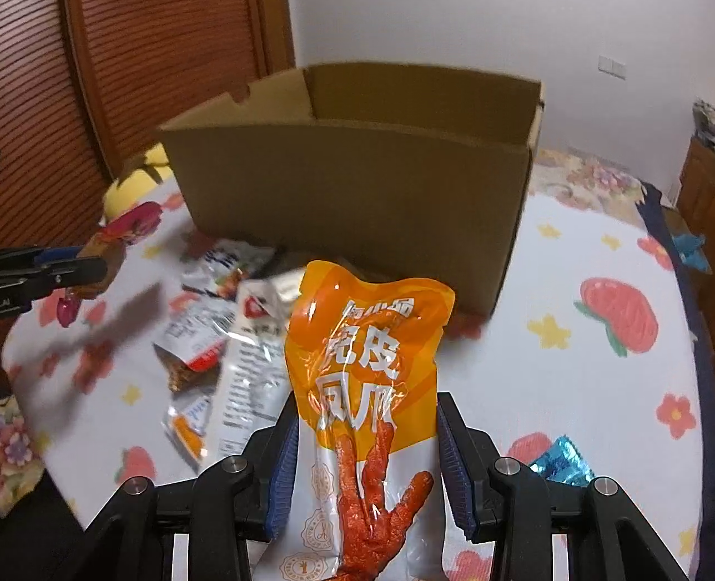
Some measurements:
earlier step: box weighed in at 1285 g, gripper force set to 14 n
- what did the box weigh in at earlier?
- 1285 g
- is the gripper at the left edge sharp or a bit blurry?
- a bit blurry
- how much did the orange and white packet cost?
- can't tell from the photo
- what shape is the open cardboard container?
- rectangular box
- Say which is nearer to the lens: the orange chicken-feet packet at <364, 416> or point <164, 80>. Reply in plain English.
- Looks like the orange chicken-feet packet at <364, 416>.
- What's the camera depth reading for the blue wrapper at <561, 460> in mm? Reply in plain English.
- Close to 133 mm.
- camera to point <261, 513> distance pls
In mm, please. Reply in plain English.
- Its depth is about 63 mm.
